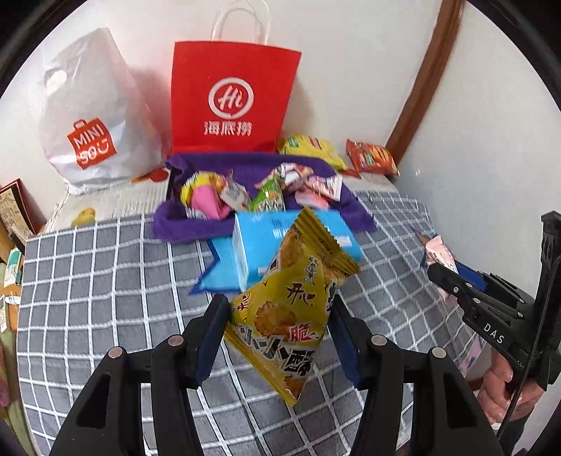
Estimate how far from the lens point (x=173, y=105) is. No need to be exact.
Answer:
About 30 cm from the camera.
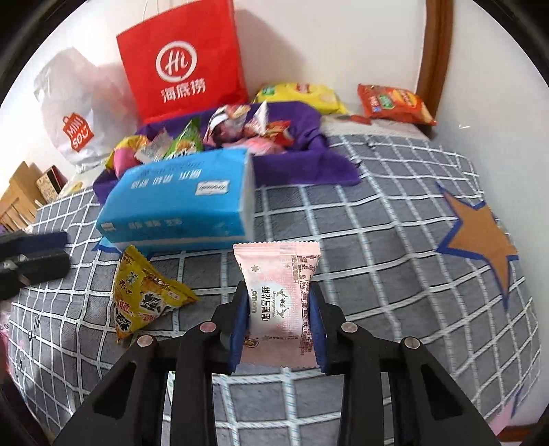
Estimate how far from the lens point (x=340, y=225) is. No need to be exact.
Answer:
About 20 cm from the camera.
